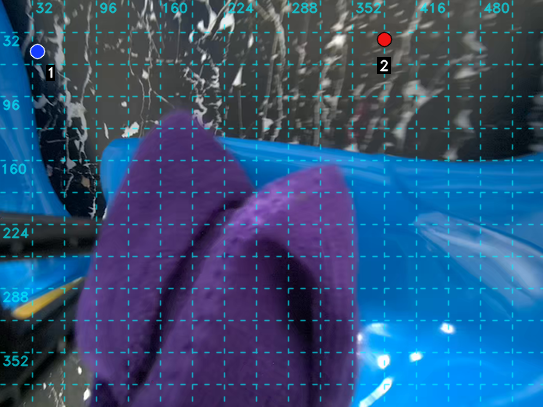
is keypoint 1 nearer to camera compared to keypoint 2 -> No
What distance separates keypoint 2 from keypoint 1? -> Around 23.5 centimeters
